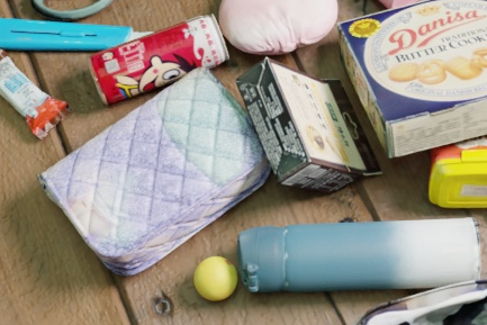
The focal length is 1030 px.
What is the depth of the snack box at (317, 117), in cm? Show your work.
Edges: (268, 57), (328, 193)
Real size across the line of sight ≈ 14.1 cm
Size in pixels = √((328 − 268)² + (193 − 57)²) = 149 px
Depth = focal length × real size / size in pixels = 1030 × 14.1 / 149 = 97.5 cm
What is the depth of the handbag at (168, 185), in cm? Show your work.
Edges: (76, 230), (246, 113)
Real size across the line of sight ≈ 19.4 cm
Size in pixels = √((246 − 76)² + (230 − 113)²) = 206 px
Depth = focal length × real size / size in pixels = 1030 × 19.4 / 206 = 97.0 cm
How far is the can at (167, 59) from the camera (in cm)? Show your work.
Edges: (96, 83), (223, 37)
Real size across the line of sight ≈ 13.5 cm
Size in pixels = √((223 − 96)² + (83 − 37)²) = 135 px
Depth = focal length × real size / size in pixels = 1030 × 13.5 / 135 = 103.0 cm
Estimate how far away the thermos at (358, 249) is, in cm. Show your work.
Edges: (237, 260), (481, 251)
Real size across the line of sight ≈ 22.3 cm
Size in pixels = √((481 − 237)² + (260 − 251)²) = 244 px
Depth = focal length × real size / size in pixels = 1030 × 22.3 / 244 = 94.1 cm
